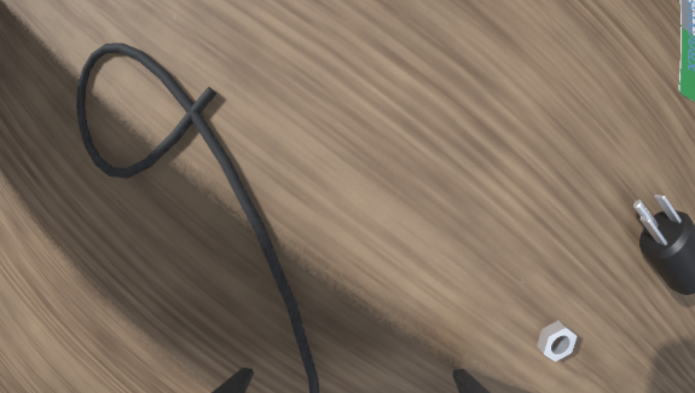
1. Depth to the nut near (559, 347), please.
14.4 cm
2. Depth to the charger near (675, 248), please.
11.0 cm
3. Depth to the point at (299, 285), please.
15.2 cm
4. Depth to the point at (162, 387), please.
16.6 cm
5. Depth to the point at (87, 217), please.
15.6 cm
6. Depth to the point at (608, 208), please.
13.8 cm
